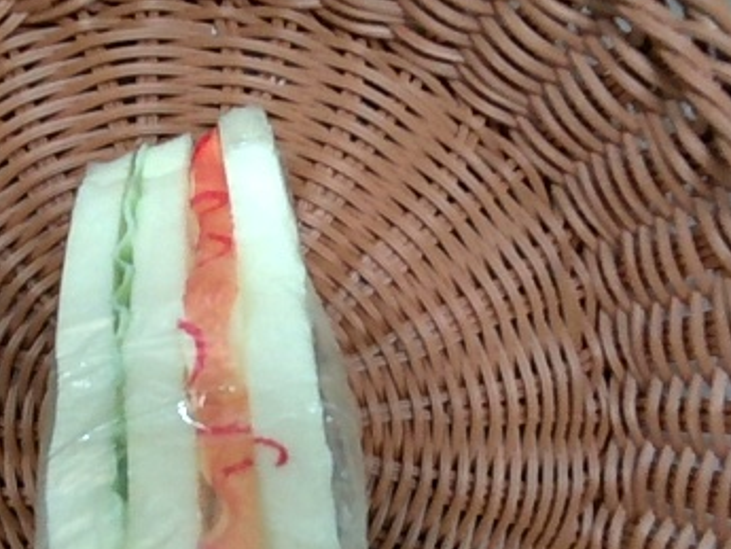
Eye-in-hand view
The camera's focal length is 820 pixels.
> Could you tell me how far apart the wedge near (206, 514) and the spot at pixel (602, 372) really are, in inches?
about 5 in
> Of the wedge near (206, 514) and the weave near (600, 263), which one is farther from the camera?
the weave
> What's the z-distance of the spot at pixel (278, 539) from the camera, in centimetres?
about 12 cm
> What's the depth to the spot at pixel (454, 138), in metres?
about 0.21 m
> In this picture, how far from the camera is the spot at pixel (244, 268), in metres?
about 0.15 m
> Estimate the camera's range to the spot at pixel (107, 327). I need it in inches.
about 6 in
